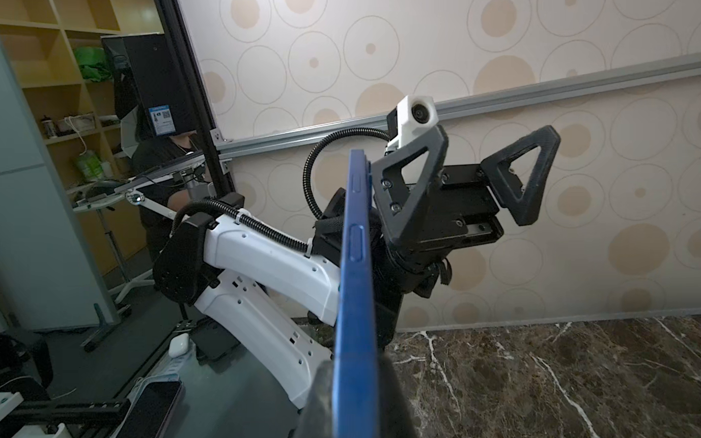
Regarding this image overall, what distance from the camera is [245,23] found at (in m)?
0.621

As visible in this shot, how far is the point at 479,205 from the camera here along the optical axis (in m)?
0.307

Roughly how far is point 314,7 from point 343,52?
0.090 m

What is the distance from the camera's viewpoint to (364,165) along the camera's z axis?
0.158 metres

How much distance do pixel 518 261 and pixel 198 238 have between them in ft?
2.033

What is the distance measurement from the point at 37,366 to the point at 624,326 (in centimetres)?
197.9

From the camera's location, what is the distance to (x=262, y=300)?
458mm

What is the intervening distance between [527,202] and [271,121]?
54.3 cm

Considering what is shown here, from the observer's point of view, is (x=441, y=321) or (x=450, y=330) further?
(x=441, y=321)

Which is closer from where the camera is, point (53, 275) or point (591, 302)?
point (591, 302)

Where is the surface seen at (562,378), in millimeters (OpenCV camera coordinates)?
(348, 242, 580)

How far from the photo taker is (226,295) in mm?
429

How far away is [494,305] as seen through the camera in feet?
2.503

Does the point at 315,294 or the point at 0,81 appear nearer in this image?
the point at 315,294

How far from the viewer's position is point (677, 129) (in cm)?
57.2

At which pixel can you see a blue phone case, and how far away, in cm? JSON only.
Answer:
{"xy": [357, 250], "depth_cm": 10.8}

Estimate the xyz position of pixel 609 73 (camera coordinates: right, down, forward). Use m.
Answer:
(0.433, -0.228, 0.541)

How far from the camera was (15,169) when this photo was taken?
2.178 m
